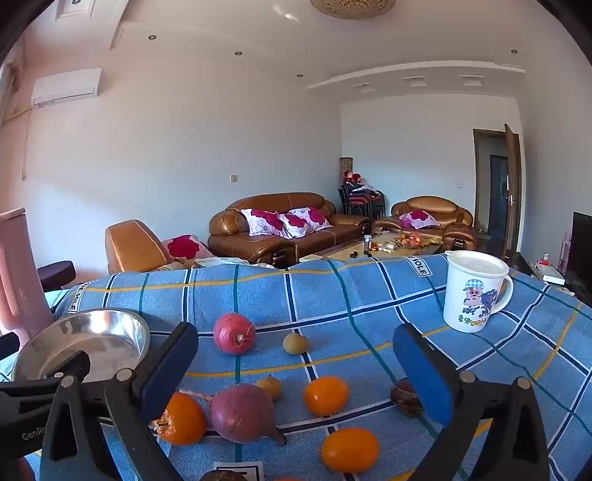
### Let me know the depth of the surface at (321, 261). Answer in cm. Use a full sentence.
The surface at (321, 261) has a depth from the camera of 38.9 centimetres.

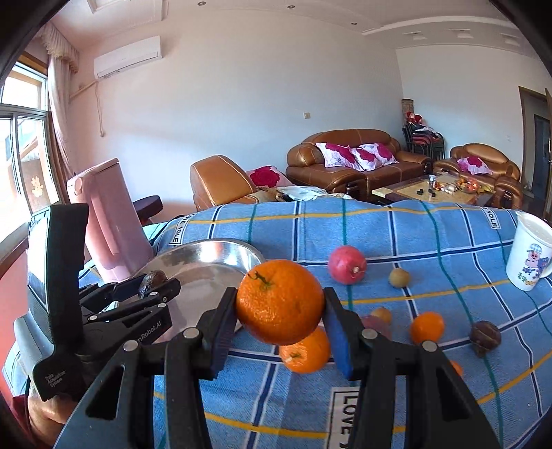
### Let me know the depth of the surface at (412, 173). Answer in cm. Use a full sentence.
The surface at (412, 173) has a depth from the camera of 237.2 centimetres.

